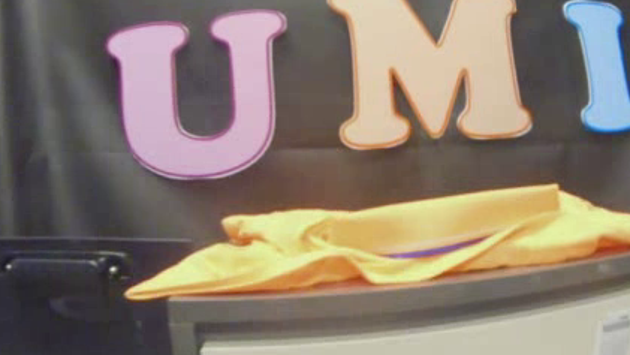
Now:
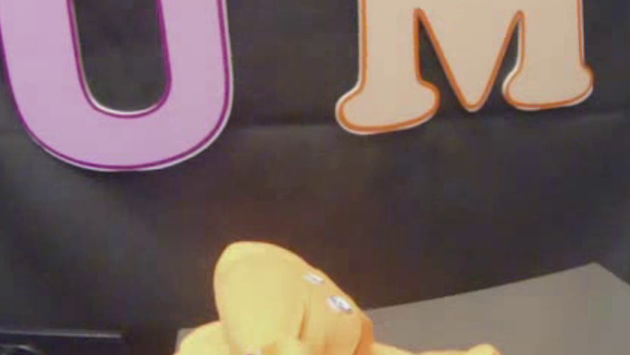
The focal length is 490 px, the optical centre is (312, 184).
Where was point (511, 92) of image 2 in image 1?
[463, 125]
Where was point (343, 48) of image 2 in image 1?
[345, 94]
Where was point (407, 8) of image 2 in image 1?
[385, 67]
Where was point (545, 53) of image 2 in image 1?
[487, 98]
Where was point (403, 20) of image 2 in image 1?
[382, 75]
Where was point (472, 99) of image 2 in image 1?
[434, 129]
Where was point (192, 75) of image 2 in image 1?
[248, 114]
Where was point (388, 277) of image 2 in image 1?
hidden
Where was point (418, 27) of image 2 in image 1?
[392, 80]
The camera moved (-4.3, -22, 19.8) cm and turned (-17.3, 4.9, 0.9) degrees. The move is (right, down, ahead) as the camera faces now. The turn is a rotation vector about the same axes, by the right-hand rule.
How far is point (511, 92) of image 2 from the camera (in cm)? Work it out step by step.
Match in image 1: (463, 125)
Lens distortion: too large to triangulate
Depth ≈ 52.2 cm
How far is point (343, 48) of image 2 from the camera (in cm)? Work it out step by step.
Match in image 1: (345, 94)
Lens distortion: too large to triangulate
Depth ≈ 48.0 cm
